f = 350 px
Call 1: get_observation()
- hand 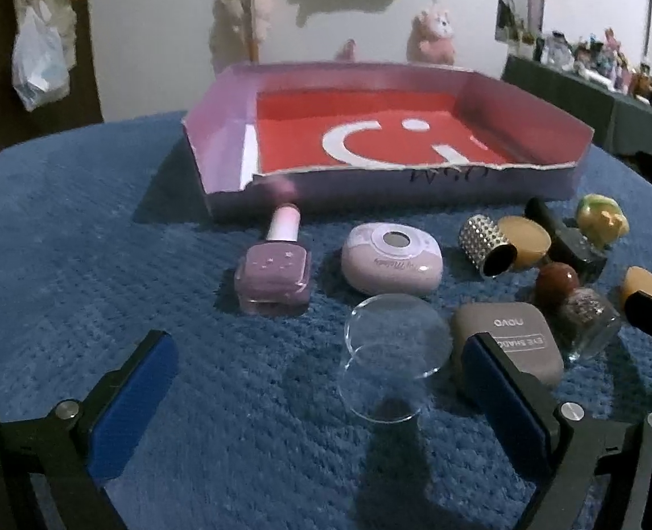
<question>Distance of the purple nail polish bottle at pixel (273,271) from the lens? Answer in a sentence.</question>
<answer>Looking through the camera, the purple nail polish bottle at pixel (273,271) is about 15.9 centimetres away.</answer>
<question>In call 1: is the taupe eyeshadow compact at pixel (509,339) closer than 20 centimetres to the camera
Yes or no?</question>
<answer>Yes.</answer>
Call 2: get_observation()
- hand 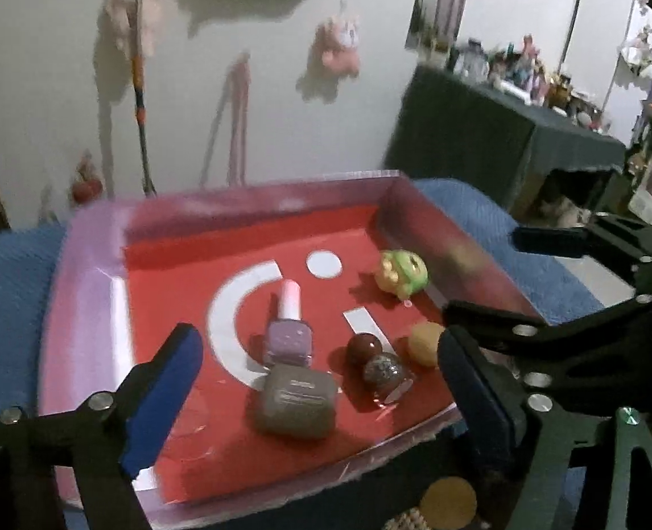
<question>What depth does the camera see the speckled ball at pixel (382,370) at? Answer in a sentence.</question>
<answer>The speckled ball at pixel (382,370) appears at a camera distance of 22.7 centimetres.</answer>
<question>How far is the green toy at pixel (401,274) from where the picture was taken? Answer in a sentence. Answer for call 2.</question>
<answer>The z-distance from the camera to the green toy at pixel (401,274) is 28.8 centimetres.</answer>
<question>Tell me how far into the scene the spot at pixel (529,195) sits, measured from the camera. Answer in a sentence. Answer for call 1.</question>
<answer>Looking through the camera, the spot at pixel (529,195) is about 24.4 centimetres away.</answer>
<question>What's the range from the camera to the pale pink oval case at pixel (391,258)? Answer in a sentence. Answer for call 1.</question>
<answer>The pale pink oval case at pixel (391,258) has a depth from the camera of 16.1 centimetres.</answer>
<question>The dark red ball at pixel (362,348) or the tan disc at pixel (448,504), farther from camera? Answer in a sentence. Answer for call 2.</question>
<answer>Between the dark red ball at pixel (362,348) and the tan disc at pixel (448,504), the one lying at greater depth is the dark red ball.</answer>
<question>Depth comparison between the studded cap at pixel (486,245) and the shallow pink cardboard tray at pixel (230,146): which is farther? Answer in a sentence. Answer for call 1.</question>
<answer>When the studded cap at pixel (486,245) and the shallow pink cardboard tray at pixel (230,146) are compared by camera distance, the farther is the shallow pink cardboard tray.</answer>
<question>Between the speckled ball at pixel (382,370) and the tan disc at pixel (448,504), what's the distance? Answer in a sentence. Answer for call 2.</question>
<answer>The vector from the speckled ball at pixel (382,370) to the tan disc at pixel (448,504) has a length of 10.2 centimetres.</answer>
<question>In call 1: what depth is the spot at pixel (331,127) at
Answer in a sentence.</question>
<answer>From where the picture was taken, the spot at pixel (331,127) is about 35.8 centimetres away.</answer>
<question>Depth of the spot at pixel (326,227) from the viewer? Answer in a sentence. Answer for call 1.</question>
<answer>The depth of the spot at pixel (326,227) is 21.8 centimetres.</answer>
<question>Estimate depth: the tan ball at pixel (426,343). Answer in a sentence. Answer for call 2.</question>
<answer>The depth of the tan ball at pixel (426,343) is 25.6 centimetres.</answer>
